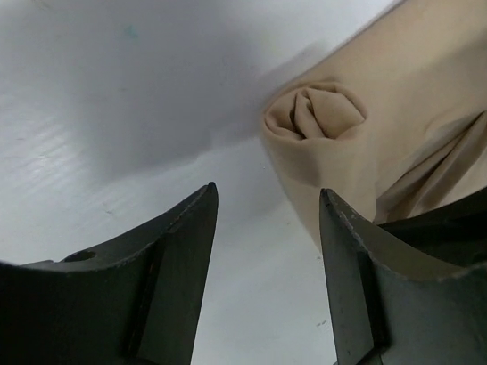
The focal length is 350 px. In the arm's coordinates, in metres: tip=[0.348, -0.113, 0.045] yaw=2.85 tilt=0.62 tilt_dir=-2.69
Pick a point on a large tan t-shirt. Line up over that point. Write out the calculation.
Large tan t-shirt: pixel (444, 95)
Where the gripper would land: (236, 158)
Offset right in the image ~ 0.136 m
Offset up in the image ~ 0.018 m
Image right, in the arm's axes = (cos(yaw), sin(yaw)) = (cos(2.85), sin(2.85)) = (-0.958, 0.287)
Image up, in the arm's axes = (-sin(yaw), cos(yaw)) = (-0.287, -0.958)
Move = offset right * image right + offset up * image up = 0.136 * (-0.958, 0.287) + 0.018 * (-0.287, -0.958) = (-0.135, 0.022) m
New position = tip + move = (0.348, -0.113) + (-0.135, 0.022) = (0.213, -0.091) m
Distance to move = sqrt((-0.135)**2 + 0.022**2) = 0.137 m
Lined up to begin with (within 0.02 m)? 0.137 >= 0.02, so no
